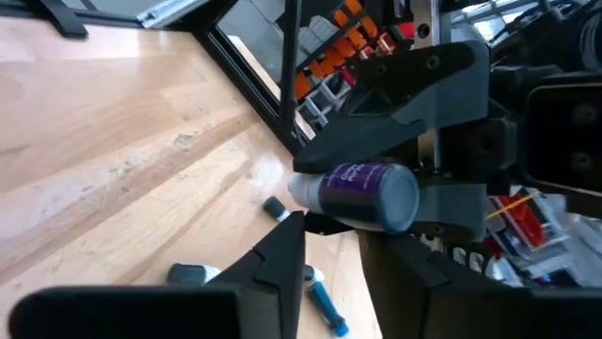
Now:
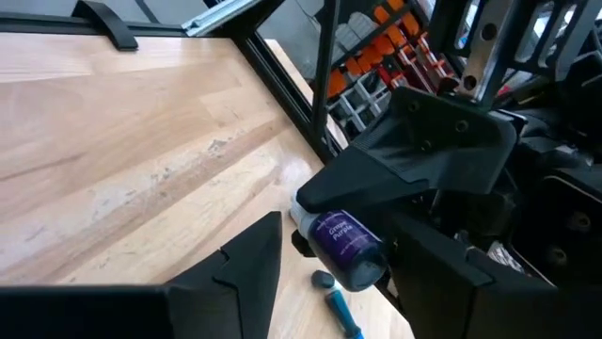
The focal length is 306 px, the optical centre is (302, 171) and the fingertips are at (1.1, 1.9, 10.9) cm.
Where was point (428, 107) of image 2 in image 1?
[394, 65]
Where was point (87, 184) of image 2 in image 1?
[33, 179]
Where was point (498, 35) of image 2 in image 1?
out of view
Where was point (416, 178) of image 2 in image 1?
[410, 120]
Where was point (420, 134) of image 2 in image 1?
[396, 92]
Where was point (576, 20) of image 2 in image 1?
out of view
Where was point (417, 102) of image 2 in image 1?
[383, 64]
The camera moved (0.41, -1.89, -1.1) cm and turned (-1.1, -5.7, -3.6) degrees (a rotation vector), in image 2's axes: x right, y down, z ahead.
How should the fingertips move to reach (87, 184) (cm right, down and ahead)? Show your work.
Same point in image 1: (33, 179)
Lens distortion: small
Corrected for the turn = (33, 179) rotated by (1.1, 5.7, 3.6) degrees = (83, 158)
Shift in y = 158 - 184 = -26 px
Pixels from centre = 158 - 171 = -13 px
Depth = (focal length · move down - pixels from centre · move ahead) / shift = (306 · (-1.89) - (-13) · (-1.1)) / (-26) = (-578.34 - 14.3) / (-26) = -592.64 / (-26) = 22.8 cm
Right of the camera ≈ -16.2 cm
Down from the camera ≈ 1.0 cm
From the fingertips = (right, down, depth) - fingertips = (-16.2, 1.0, 22.8) - (1.1, 1.9, 10.9) = (-17.3, -0.9, 11.9) cm
Between the fingers? no
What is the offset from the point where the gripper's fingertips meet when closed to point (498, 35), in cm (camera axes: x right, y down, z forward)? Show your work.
Same point in image 1: out of view, so can't triangulate
Depth ≈ 11.8 cm
Right of the camera = (x - centre x) · depth / focal length = (498 - 302) · 11.8 / 306 = 7.6 cm
Down from the camera = (y - centre y) · depth / focal length = (35 - 171) · 11.8 / 306 = -5.2 cm
From the fingertips = (right, down, depth) - fingertips = (7.6, -5.2, 11.8) - (1.1, 1.9, 10.9) = (6.5, -7.1, 0.9) cm
Between the fingers? no
